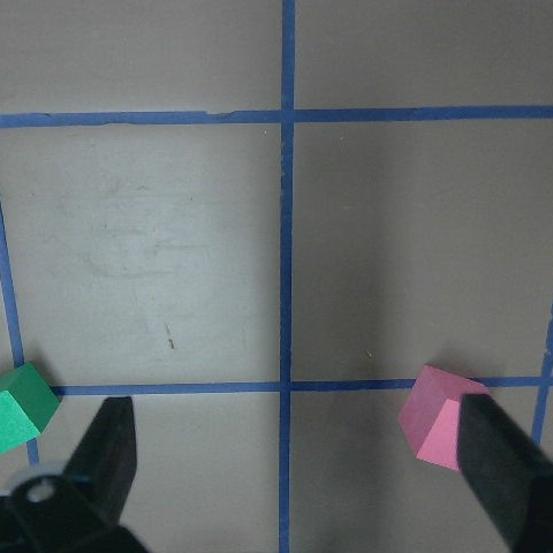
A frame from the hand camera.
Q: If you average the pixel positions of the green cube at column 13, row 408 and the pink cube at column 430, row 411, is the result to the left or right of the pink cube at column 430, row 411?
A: left
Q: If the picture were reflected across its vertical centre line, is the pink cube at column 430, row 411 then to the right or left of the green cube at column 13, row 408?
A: left
